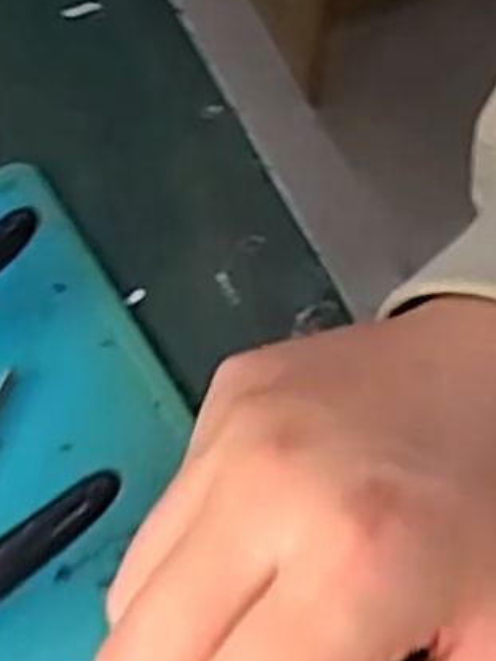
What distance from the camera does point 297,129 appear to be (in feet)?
4.075

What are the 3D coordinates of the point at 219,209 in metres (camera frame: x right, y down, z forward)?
(-0.008, -0.035, 0.307)

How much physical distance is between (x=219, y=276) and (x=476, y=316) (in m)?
0.073

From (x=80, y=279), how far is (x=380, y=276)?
83.2cm

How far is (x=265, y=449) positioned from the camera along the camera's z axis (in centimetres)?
22.7

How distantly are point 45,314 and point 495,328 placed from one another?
11.8 centimetres

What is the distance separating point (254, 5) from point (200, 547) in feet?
3.940

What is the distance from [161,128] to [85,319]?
0.212 feet

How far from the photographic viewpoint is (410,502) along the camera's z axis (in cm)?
21.3

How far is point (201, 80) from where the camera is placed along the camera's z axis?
0.317 meters

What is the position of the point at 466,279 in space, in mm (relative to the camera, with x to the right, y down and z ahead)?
(52, -13, 261)

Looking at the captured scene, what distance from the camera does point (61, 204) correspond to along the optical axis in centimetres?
30.5

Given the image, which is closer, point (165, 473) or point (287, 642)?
point (287, 642)

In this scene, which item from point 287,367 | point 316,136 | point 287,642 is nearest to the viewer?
point 287,642

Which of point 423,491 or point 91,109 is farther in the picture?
point 91,109

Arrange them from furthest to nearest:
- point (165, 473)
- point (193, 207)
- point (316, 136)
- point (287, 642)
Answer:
1. point (316, 136)
2. point (193, 207)
3. point (165, 473)
4. point (287, 642)

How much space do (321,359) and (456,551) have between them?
5.4 centimetres

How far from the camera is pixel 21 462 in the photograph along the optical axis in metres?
0.279

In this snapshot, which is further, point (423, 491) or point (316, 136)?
point (316, 136)

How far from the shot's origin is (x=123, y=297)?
296 mm

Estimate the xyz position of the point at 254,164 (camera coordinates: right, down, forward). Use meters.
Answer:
(0.002, -0.048, 0.313)

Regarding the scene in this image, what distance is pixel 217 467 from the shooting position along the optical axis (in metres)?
0.232

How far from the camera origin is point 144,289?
0.298 metres
